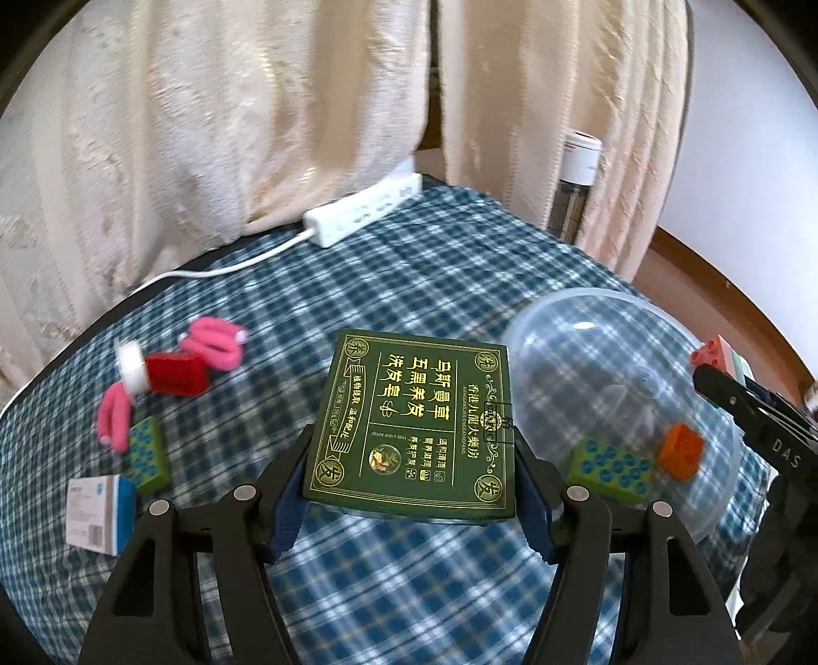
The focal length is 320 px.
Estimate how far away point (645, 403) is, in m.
0.205
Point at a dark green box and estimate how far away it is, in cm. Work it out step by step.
Pixel: (413, 435)
Edge pixels: (318, 417), (513, 437)
Apparent size = √((513 - 318)² + (437 - 417)²) = 196 px
Physical size ≈ 6.4 cm
Depth = focal length · physical size / apparent size = 320 · 6.4 / 196 = 10.4 cm
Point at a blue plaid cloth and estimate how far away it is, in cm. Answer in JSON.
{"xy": [364, 590], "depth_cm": 13.8}
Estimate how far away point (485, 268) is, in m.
0.320
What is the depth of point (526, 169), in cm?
45.5
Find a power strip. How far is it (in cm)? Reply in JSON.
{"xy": [331, 222], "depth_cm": 34.3}
